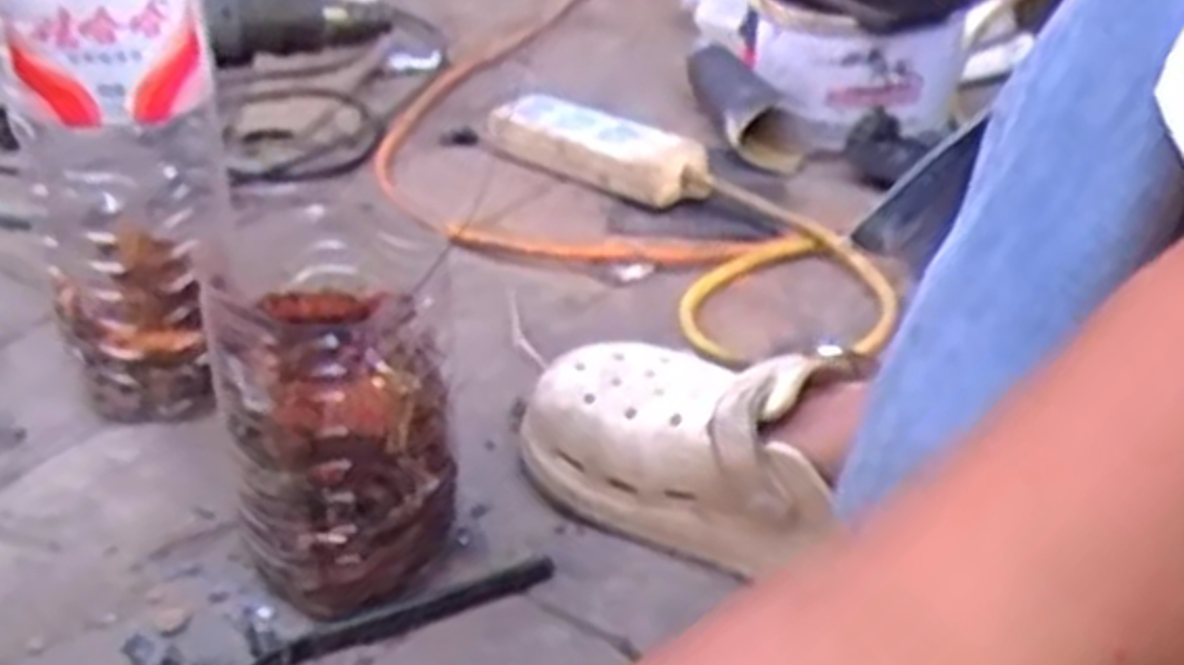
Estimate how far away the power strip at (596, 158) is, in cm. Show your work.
Opposite edges: (488, 113), (710, 189)
Real span ≈ 16.2 cm
Span in pixels = √((710 − 488)² + (189 − 113)²) = 235 px
Focal length ≈ 1420 px
Depth = focal length × real span ÷ span in pixels = 1420 × 16.2 ÷ 235 = 97.9 cm
